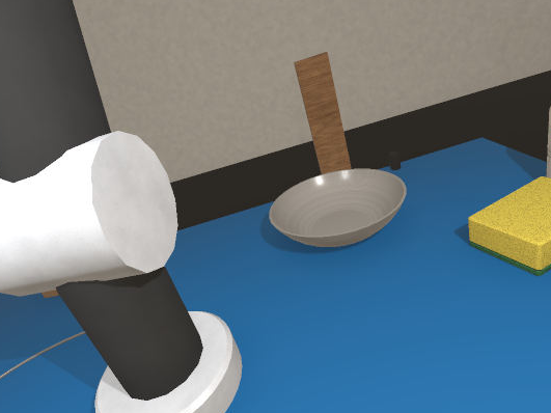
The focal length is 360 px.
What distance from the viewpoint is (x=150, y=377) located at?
0.276 meters

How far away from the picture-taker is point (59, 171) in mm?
204

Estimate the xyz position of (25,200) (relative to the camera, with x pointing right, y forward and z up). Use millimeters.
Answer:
(-149, 205, 3)

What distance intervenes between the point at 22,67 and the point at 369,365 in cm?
32.9

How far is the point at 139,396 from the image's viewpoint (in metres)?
0.286

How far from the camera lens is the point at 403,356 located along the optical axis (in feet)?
0.987

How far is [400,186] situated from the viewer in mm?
466

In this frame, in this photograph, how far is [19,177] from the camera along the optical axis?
21.1 centimetres

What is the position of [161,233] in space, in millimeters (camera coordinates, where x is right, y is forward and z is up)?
(-84, 258, -20)

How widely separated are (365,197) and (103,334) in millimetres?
387

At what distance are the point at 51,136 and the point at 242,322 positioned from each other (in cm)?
26.3

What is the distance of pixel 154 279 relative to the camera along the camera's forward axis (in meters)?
0.265

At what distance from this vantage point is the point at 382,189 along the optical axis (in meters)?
0.504

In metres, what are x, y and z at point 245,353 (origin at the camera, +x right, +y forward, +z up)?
(-0.029, 0.347, -0.143)

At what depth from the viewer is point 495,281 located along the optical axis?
0.344 m
